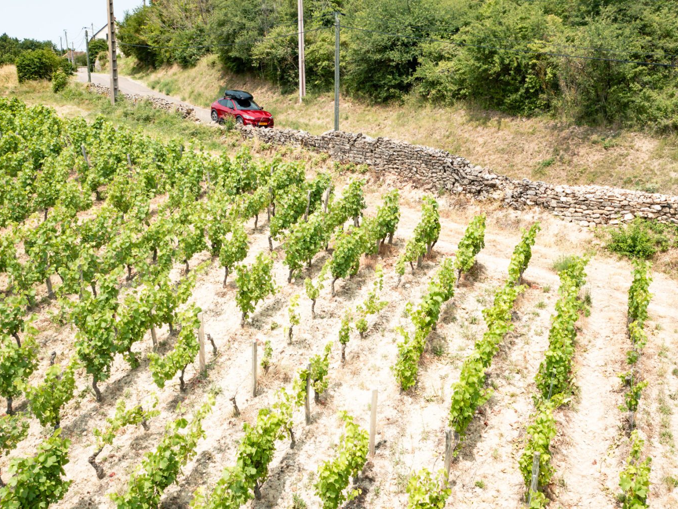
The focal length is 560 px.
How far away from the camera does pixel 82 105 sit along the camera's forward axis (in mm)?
34260

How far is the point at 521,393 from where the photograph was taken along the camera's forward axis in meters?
9.84

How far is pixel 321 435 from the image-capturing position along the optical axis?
9.14 m

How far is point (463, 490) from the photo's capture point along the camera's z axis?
807 cm

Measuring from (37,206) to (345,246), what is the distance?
10.2 metres

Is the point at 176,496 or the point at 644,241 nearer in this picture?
the point at 176,496

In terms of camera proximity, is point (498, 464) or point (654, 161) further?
point (654, 161)

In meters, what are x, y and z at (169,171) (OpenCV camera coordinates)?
(-5.51, -2.72, 18.61)

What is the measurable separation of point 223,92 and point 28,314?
26.0 meters

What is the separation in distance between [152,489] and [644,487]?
247 inches

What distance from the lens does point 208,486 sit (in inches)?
330

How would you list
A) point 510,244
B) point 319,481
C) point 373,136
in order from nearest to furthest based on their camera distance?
point 319,481 < point 510,244 < point 373,136

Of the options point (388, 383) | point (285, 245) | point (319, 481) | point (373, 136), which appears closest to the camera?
point (319, 481)

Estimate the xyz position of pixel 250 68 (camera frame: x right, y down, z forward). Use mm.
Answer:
(-5891, -12418, 37701)

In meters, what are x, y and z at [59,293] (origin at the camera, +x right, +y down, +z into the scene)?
(-5.90, 0.84, 12.29)

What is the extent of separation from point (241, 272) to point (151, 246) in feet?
13.0

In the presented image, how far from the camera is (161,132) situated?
2618cm

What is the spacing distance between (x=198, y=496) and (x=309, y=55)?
2929 cm

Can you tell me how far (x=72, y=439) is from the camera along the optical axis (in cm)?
942

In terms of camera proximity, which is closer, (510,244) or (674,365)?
(674,365)

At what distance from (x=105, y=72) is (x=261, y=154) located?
44.3m

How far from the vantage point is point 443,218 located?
1739 cm

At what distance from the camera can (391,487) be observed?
8.19m
